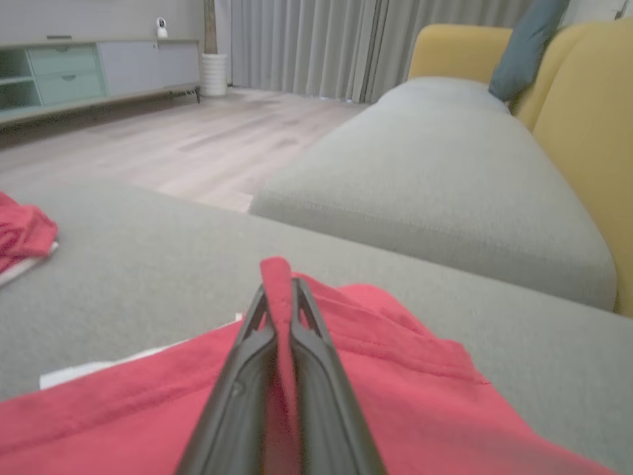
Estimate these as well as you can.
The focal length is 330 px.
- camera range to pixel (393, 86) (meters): 3.34
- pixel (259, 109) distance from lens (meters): 2.87
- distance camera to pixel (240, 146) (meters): 1.89
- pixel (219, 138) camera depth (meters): 1.98
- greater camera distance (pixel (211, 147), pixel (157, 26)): pixel (157, 26)
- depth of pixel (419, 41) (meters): 2.47
